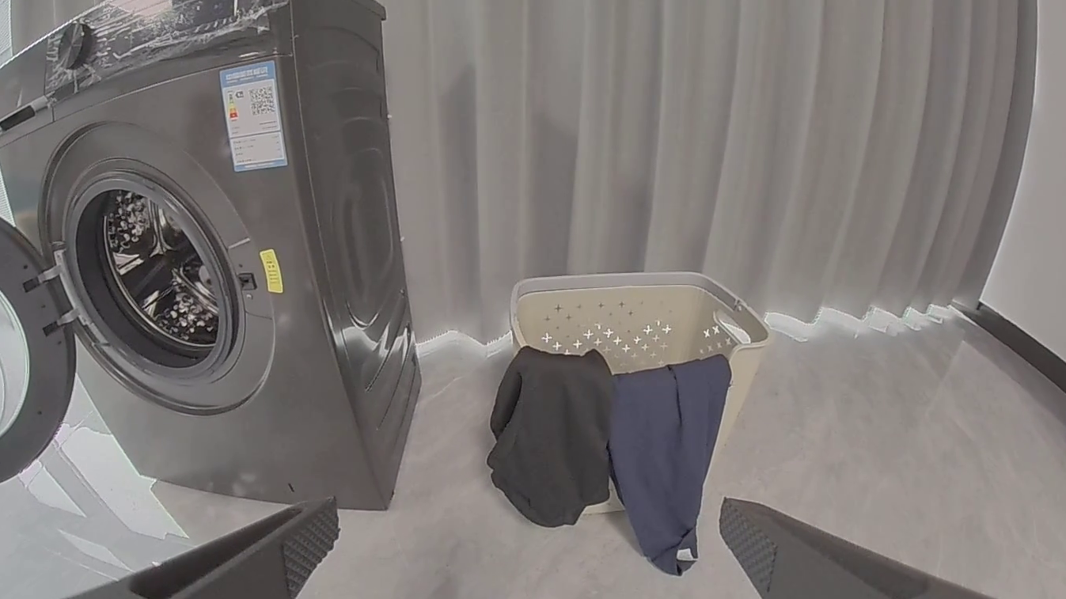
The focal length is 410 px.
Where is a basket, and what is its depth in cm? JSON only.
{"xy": [646, 320], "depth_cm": 76.9}
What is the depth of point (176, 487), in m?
0.65
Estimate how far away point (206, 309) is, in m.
0.76
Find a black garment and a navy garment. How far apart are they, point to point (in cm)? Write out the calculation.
Black garment: at (551, 418), depth ≈ 49.6 cm
Navy garment: at (668, 413), depth ≈ 51.2 cm
Offset across the image ≈ 15.6 cm
Depth offset = 51.2 - 49.6 = 1.6 cm
Distance = √(offset across the image² + depth offset²) = √(15.6² + 1.6²) = 15.7 cm
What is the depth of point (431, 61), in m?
0.86
